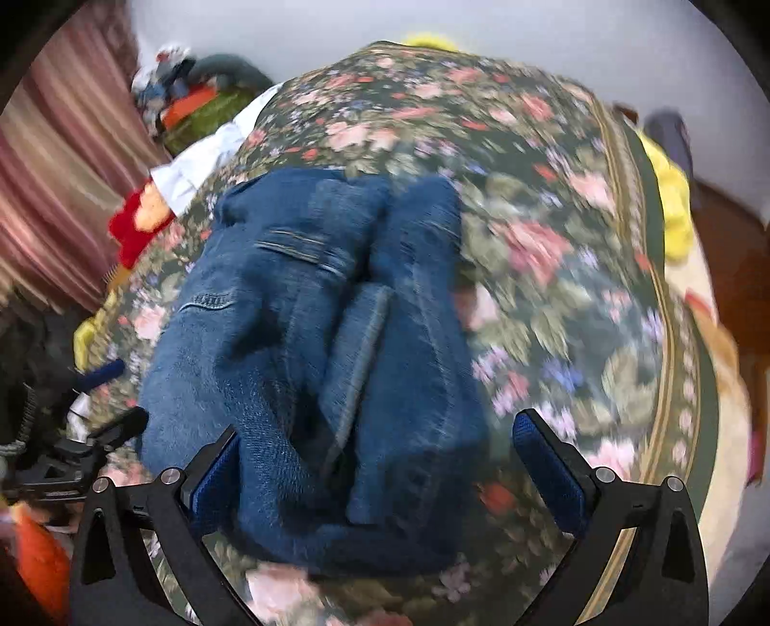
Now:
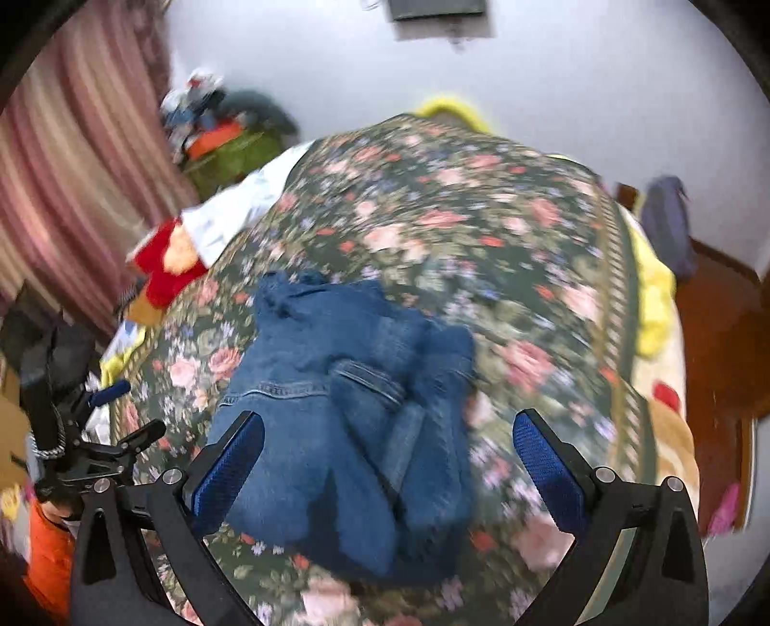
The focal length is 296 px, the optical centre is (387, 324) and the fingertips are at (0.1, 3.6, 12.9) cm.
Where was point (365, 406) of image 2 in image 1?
[294, 286]
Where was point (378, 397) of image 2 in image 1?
[312, 270]
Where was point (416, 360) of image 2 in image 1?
[374, 227]
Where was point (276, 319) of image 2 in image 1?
[222, 229]
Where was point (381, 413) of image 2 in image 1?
[320, 296]
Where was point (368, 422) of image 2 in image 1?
[300, 310]
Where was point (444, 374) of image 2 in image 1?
[416, 231]
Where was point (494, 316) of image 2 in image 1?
[484, 194]
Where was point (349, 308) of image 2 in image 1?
[285, 181]
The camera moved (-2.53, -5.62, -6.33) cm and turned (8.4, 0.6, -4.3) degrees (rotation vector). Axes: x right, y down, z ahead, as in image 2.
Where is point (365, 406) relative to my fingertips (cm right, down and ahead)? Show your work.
Same point in image 1: (294, 286)
Lens distortion: small
Corrected for the turn = (294, 286) rotated by (-8.4, -0.6, 4.3) degrees = (293, 323)
Disparity in y = 323 - 406 = -83 px
Pixels from centre = 323 - 324 = -1 px
Depth = (focal length · move down - pixels from centre · move ahead) / disparity = (296 · (-5.62) - (-1) · (-6.33)) / (-83) = (-1663.52 - 6.33) / (-83) = -1669.85 / (-83) = 20.1 cm
Right of the camera = (x - centre x) · depth / focal length = (365 - 387) · 20.1 / 296 = -1.5 cm
Down from the camera = (y - centre y) · depth / focal length = (406 - 324) · 20.1 / 296 = 5.6 cm
Offset = (right, down, depth) - fingertips = (-1.5, 5.6, 20.1) - (0.1, 3.6, 12.9) = (-1.6, 2.0, 7.2) cm
Between the fingers? no
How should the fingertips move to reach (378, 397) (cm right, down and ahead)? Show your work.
Same point in image 1: (312, 270)
Lens distortion: small
Corrected for the turn = (312, 270) rotated by (-8.4, -0.6, 4.3) degrees = (313, 308)
Disparity in y = 308 - 397 = -89 px
Pixels from centre = 308 - 324 = -16 px
Depth = (focal length · move down - pixels from centre · move ahead) / disparity = (296 · (-5.62) - (-16) · (-6.33)) / (-89) = (-1663.52 - 101.28) / (-89) = -1764.8 / (-89) = 19.8 cm
Right of the camera = (x - centre x) · depth / focal length = (378 - 387) · 19.8 / 296 = -0.6 cm
Down from the camera = (y - centre y) · depth / focal length = (397 - 324) · 19.8 / 296 = 4.9 cm
Offset = (right, down, depth) - fingertips = (-0.6, 4.9, 19.8) - (0.1, 3.6, 12.9) = (-0.7, 1.3, 6.9) cm
Between the fingers? no
